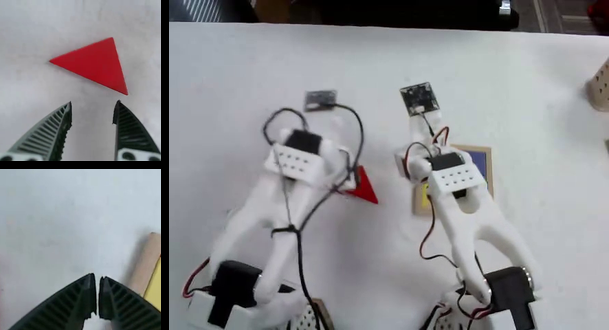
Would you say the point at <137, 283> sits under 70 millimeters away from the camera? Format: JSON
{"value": false}
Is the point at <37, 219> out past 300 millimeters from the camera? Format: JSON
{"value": false}
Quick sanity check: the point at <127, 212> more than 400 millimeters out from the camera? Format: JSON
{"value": false}
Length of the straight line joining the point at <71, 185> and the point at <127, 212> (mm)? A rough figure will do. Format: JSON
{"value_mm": 43}
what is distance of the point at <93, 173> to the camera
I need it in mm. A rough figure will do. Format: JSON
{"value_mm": 184}
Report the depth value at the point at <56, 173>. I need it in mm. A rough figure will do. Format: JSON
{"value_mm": 189}
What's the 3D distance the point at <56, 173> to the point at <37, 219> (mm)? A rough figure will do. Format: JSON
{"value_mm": 34}
